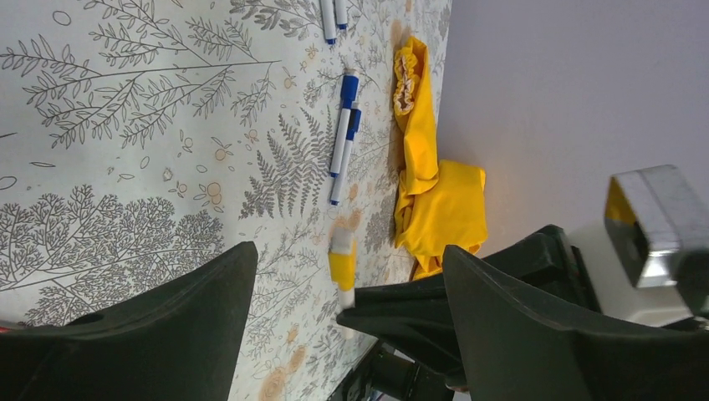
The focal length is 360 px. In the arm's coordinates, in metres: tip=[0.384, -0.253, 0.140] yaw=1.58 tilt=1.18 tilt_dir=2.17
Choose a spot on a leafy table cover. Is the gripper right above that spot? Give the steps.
Leafy table cover: pixel (170, 95)
Spot straight below the gripper: (147, 203)
Gap right in the image ≈ 0.025 m
Gap up in the image ≈ 0.058 m
Image right, in the arm's axes = (cos(yaw), sin(yaw)) = (cos(1.58), sin(1.58)) = (-0.009, 1.000)
Image up, in the arm's axes = (-sin(yaw), cos(yaw)) = (-1.000, -0.009)
Move = gap right × image right + gap up × image up = 0.025 × (-0.009, 1.000) + 0.058 × (-1.000, -0.009) = (-0.058, 0.024) m
New position = tip + move = (0.384, -0.253) + (-0.058, 0.024) = (0.326, -0.229) m
Distance to move = √((-0.058)² + 0.024²) = 0.063 m
Lined up (within 0.02 m)? 0.063 ≥ 0.02, so no
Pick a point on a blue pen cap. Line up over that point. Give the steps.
Blue pen cap: pixel (350, 78)
Spot straight below the gripper: (147, 203)
Gap right in the image ≈ 0.223 m
Gap up in the image ≈ 0.067 m
Image right, in the arm's axes = (cos(yaw), sin(yaw)) = (cos(1.58), sin(1.58)) = (-0.009, 1.000)
Image up, in the arm's axes = (-sin(yaw), cos(yaw)) = (-1.000, -0.009)
Move = gap right × image right + gap up × image up = 0.223 × (-0.009, 1.000) + 0.067 × (-1.000, -0.009) = (-0.069, 0.222) m
New position = tip + move = (0.384, -0.253) + (-0.069, 0.222) = (0.315, -0.031) m
Distance to move = √((-0.069)² + 0.222²) = 0.232 m
Lined up to begin with (within 0.02 m)? 0.232 ≥ 0.02, so no
